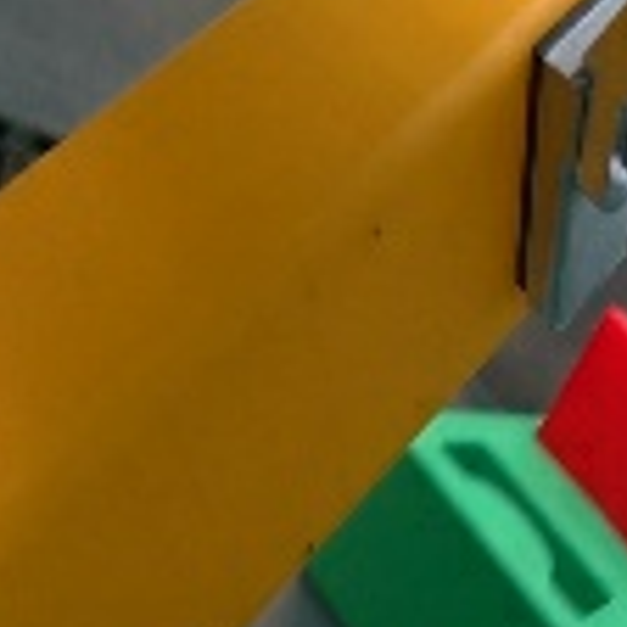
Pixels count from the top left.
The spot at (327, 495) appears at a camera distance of 12.6 centimeters.
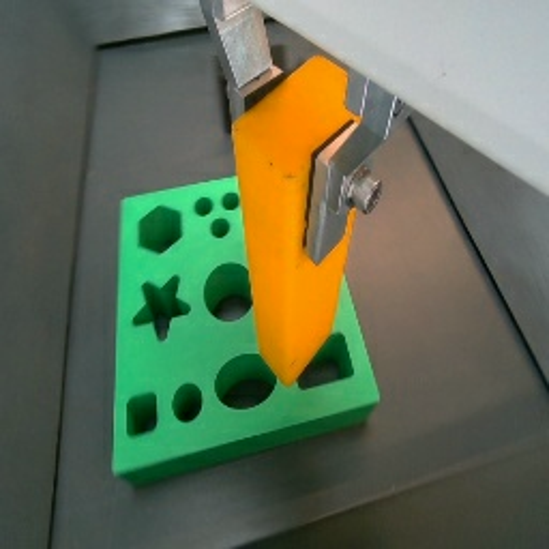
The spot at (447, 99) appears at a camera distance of 6.7 centimeters.
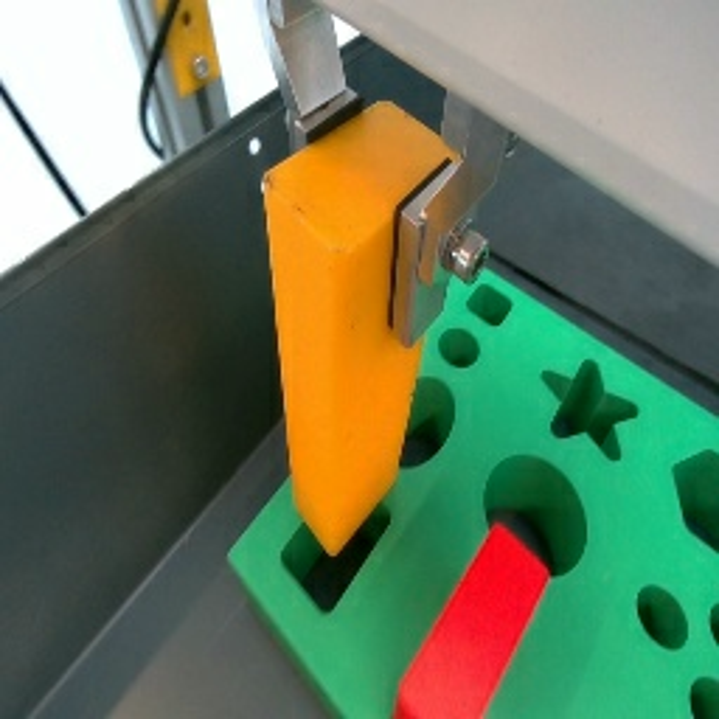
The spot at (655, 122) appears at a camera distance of 6.1 centimeters.
